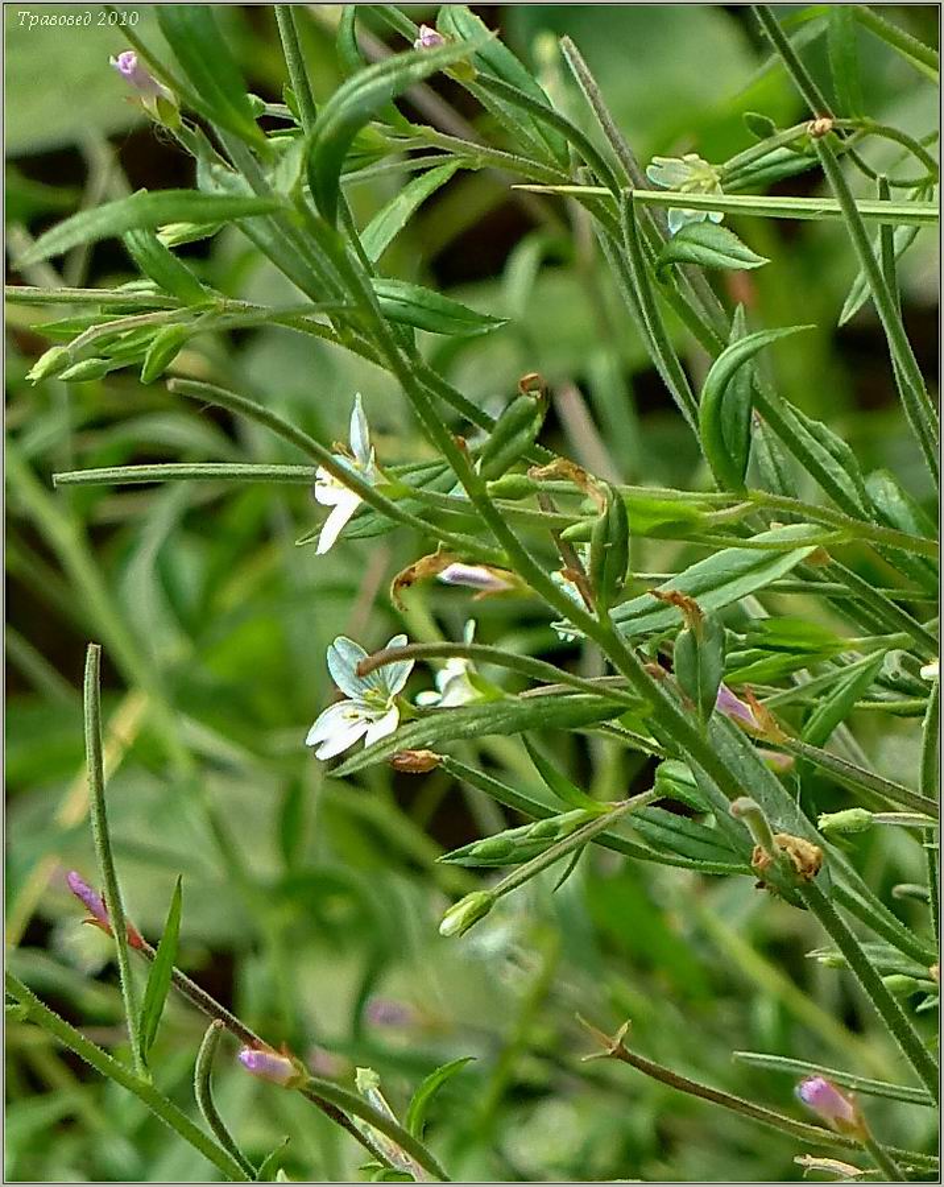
Compute the depth of the point at x=716, y=856 in camera coordinates. 17.3cm
Compute the depth of the lanceolate leaf at x=488, y=724 in camera coordinates. 15.8cm
Compute the depth of the white flower at x=338, y=488 in camera coordinates. 17.1cm
Compute the depth of the pink flower at x=98, y=908 in camera coordinates. 18.9cm
Compute the depth of the point at x=302, y=164 in camera coordinates. 15.2cm
Compute the depth of the point at x=313, y=185 in camera coordinates. 15.1cm
